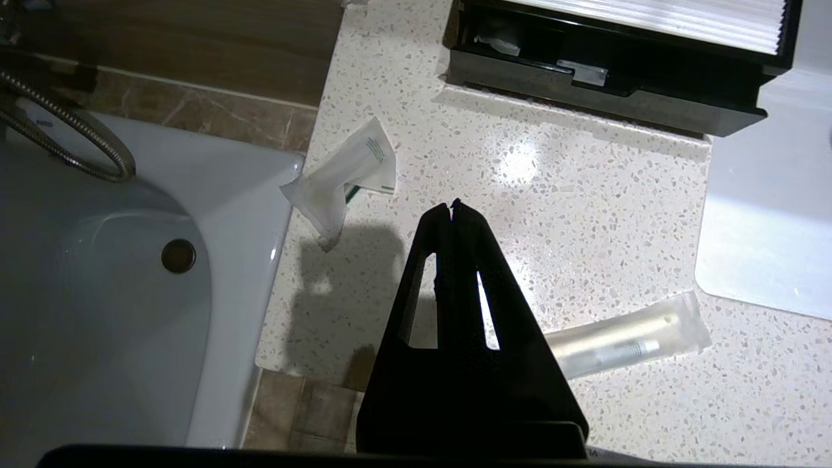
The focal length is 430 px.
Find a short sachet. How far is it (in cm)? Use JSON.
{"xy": [348, 173], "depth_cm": 30.9}
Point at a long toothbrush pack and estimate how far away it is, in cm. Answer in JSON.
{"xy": [626, 342], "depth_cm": 30.9}
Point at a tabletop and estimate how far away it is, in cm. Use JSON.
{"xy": [572, 214], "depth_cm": 32.7}
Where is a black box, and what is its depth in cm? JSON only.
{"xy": [605, 104], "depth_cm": 31.1}
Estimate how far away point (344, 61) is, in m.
0.349
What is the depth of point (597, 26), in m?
0.272
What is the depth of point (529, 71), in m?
0.291
